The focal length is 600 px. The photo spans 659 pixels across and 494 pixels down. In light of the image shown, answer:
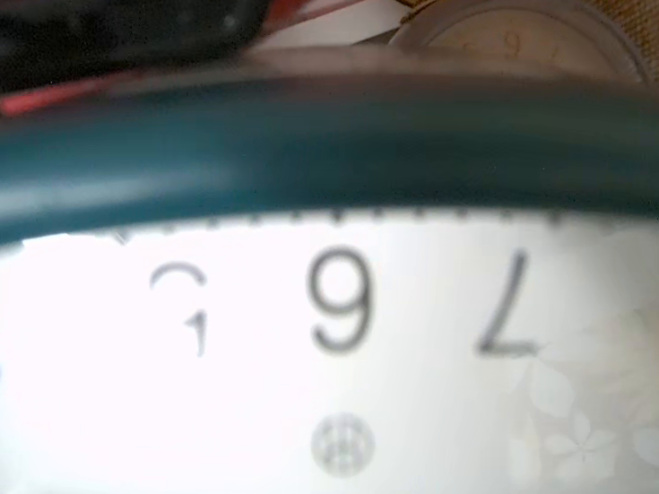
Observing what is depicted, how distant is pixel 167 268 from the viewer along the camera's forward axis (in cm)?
5.5

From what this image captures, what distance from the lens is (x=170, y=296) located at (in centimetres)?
5.5

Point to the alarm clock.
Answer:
(345,406)

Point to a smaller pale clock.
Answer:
(511, 43)

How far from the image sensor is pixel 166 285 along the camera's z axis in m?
0.055

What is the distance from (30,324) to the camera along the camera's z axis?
0.057 meters

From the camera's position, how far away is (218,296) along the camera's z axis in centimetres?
5.5

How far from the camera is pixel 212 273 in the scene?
55mm
